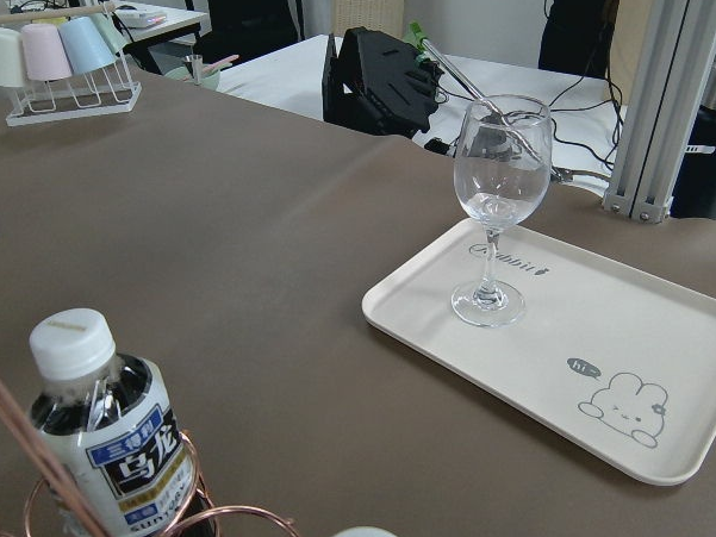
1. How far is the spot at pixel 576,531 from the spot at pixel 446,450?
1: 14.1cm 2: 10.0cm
2
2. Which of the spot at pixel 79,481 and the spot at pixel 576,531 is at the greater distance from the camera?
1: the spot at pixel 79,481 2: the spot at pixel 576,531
2
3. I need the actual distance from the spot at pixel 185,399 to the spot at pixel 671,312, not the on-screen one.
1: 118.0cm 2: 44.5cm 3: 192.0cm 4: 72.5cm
2
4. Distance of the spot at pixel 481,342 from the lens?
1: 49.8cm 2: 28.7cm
1
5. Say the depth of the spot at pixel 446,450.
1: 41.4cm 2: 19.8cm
1
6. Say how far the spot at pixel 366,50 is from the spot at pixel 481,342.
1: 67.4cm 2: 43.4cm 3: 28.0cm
1
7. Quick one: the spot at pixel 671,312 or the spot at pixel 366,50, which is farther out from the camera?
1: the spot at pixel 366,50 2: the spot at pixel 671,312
1
